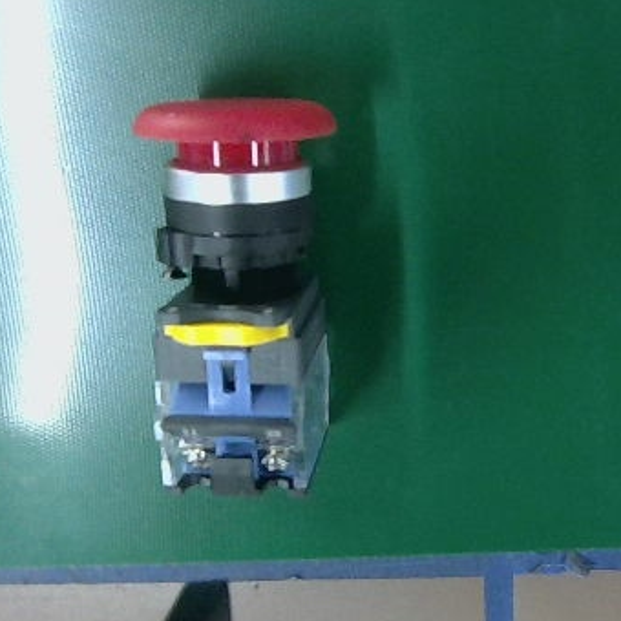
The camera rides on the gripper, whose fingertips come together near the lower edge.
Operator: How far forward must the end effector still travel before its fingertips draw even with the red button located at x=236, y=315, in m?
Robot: approx. 0.006 m
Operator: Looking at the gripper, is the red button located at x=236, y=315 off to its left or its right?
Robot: left
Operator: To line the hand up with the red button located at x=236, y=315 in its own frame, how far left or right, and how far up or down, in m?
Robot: left by 0.047 m, up by 0.052 m
